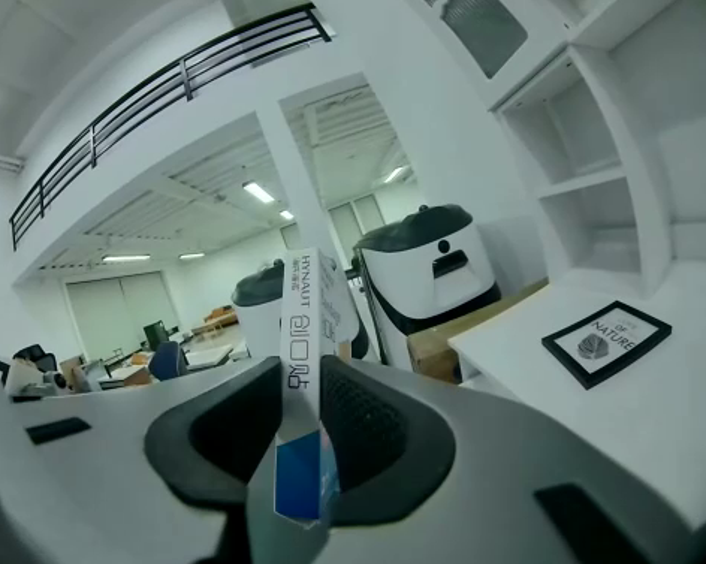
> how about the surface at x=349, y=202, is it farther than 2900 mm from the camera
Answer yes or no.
Yes.
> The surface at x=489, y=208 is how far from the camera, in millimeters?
1033 mm.
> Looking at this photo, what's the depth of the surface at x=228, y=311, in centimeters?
586.0 cm.
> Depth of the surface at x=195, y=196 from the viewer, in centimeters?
251.0 cm.
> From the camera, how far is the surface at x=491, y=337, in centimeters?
49.3 cm.
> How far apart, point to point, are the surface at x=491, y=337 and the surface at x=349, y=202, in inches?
247.0 in.
